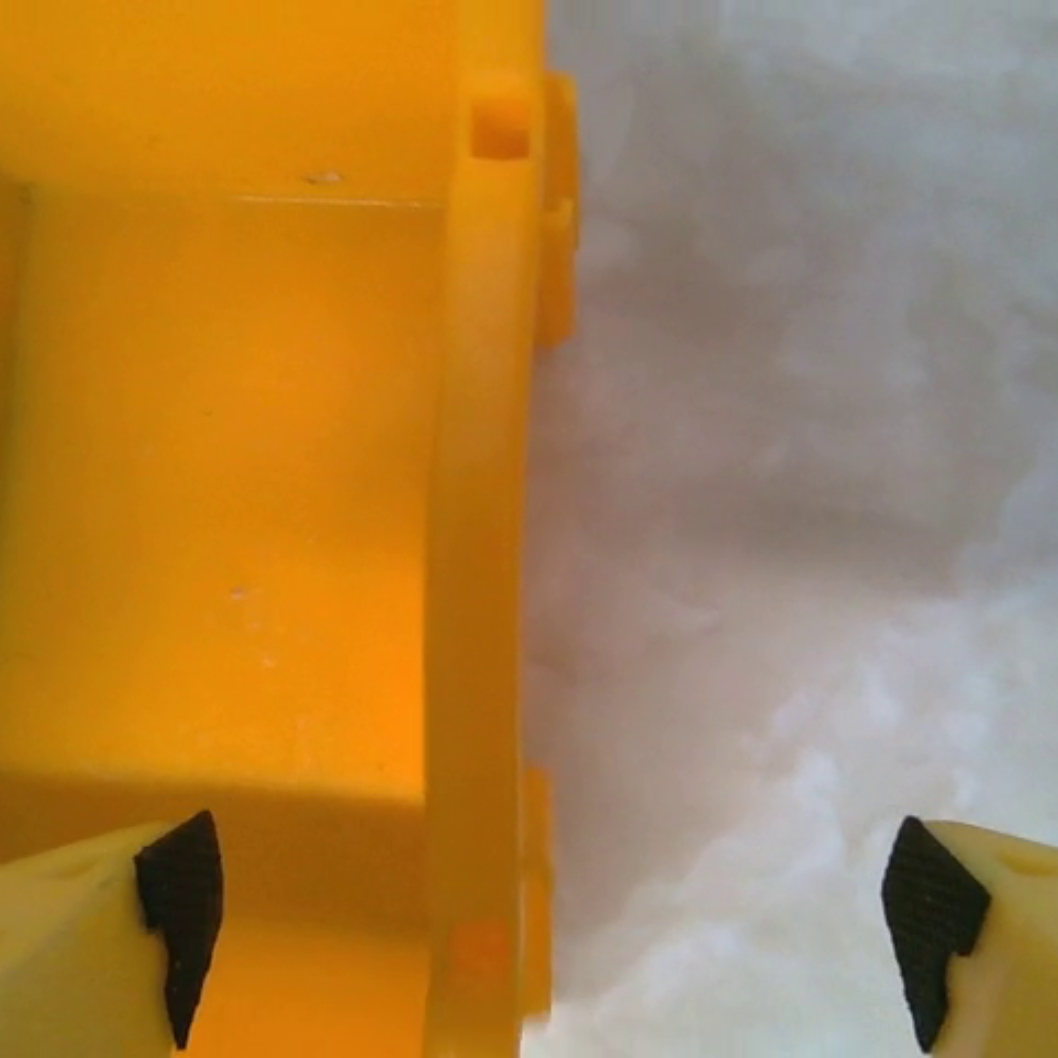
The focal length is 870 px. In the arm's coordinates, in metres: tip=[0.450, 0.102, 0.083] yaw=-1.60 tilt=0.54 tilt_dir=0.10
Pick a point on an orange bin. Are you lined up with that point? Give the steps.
Orange bin: pixel (203, 274)
Going straight down, the gripper lands at: (576, 754)
Gap right in the picture ≈ -0.074 m
Gap up in the picture ≈ 0.096 m
Picture right, in the arm's axes = (cos(yaw), sin(yaw)) = (cos(-1.60), sin(-1.60)) = (-0.029, -1.000)
Picture up, in the arm's axes = (-sin(yaw), cos(yaw)) = (1.000, -0.029)
Move = gap right * picture right + gap up * picture up = -0.074 * (-0.029, -1.000) + 0.096 * (1.000, -0.029) = (0.098, 0.071) m
New position = tip + move = (0.450, 0.102) + (0.098, 0.071) = (0.548, 0.173) m
Distance to move = sqrt(0.098^2 + 0.071^2) = 0.121 m
Lined up (within 0.02 m)? 0.121 >= 0.02, so no
